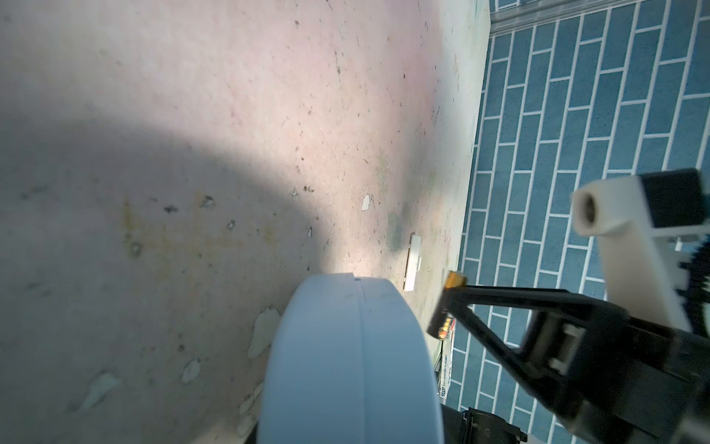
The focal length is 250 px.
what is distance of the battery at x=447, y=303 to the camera Roughly 179 mm from the viewpoint.
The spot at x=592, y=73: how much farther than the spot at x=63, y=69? The spot at x=592, y=73 is 475 mm farther back.
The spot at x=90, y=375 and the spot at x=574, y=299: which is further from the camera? The spot at x=574, y=299 is farther.
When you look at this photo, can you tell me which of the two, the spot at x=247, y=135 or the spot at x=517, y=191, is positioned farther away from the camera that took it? The spot at x=517, y=191 is further away.
